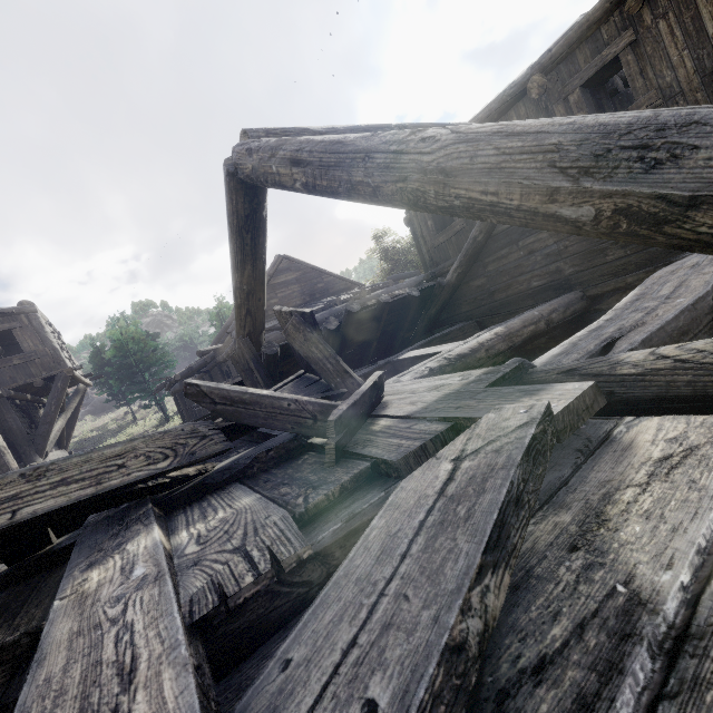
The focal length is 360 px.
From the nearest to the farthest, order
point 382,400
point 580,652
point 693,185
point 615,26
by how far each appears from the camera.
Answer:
point 580,652
point 693,185
point 382,400
point 615,26

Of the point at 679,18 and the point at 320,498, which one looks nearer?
the point at 320,498

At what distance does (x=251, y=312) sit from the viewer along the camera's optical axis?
528 cm

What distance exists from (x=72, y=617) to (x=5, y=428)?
16180mm

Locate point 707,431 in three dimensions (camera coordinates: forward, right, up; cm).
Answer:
(118, 116, -25)

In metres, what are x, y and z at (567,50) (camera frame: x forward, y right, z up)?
(7.01, 4.15, 6.01)

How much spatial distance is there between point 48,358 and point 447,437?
17.1 m

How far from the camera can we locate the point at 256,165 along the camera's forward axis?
3.29m

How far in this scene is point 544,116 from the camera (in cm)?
773

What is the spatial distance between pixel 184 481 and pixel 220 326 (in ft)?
145

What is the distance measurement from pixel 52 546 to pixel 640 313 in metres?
4.08

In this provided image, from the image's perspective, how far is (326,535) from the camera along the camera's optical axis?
1227 mm

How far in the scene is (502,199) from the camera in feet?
4.99

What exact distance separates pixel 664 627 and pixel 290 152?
3185 mm

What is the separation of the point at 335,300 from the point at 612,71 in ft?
39.4

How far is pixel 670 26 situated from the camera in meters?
5.90

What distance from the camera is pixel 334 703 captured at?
64 cm

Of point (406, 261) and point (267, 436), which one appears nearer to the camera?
point (267, 436)

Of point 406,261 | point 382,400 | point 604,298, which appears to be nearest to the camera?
point 382,400

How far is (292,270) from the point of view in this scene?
19.3 meters

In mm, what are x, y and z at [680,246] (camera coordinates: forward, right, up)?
(1179, 1070, 363)

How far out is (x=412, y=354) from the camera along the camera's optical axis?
5824mm
